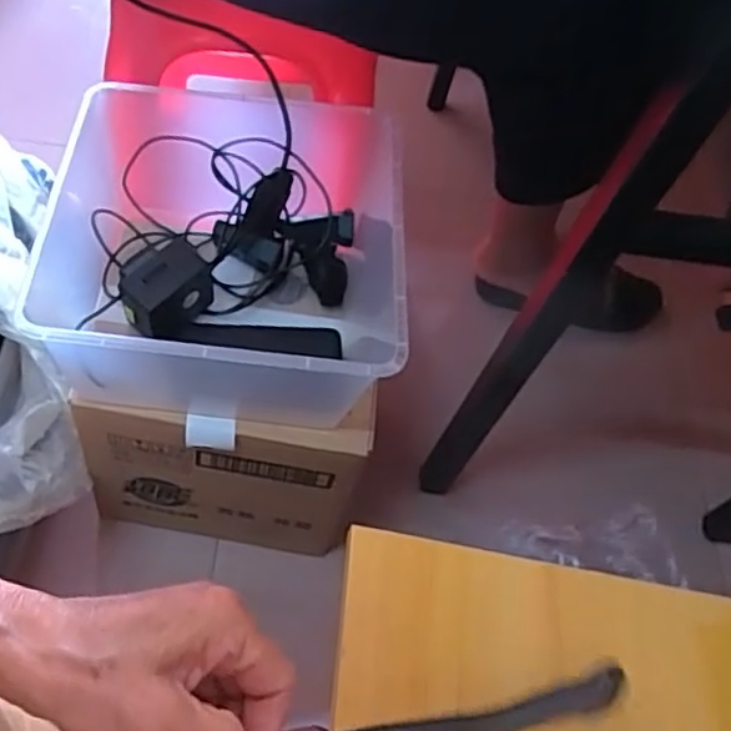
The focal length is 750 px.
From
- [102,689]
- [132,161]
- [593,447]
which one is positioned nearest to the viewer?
[102,689]

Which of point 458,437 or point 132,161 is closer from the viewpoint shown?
point 132,161

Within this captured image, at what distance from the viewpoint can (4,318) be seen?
71.6 cm

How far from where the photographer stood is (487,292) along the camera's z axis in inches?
47.67

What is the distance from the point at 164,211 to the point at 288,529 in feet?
1.249

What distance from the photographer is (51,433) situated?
2.466 feet

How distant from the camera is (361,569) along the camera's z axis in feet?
1.356

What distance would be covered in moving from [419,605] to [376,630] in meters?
0.026

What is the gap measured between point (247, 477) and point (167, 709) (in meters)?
0.504

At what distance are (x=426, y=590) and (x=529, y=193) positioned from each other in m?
0.739

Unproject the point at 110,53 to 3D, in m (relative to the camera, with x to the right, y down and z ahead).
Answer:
(-0.276, -0.339, 0.763)

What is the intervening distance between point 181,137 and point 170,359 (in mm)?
270

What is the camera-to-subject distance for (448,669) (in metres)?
0.396

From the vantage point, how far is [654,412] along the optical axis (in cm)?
118.6

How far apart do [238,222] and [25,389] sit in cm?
28.8

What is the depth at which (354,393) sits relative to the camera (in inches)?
24.34

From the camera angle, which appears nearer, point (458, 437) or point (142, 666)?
point (142, 666)

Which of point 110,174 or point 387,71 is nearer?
point 110,174

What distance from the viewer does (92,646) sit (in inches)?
10.01

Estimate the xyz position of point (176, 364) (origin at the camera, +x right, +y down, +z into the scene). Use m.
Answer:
(-0.147, -0.001, 0.561)

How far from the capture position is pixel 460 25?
2.347ft

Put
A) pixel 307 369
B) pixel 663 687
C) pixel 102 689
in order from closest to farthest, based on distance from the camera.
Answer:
pixel 102 689
pixel 663 687
pixel 307 369

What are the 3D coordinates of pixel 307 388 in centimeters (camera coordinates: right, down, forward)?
(-5.1, 1.8, 60.6)
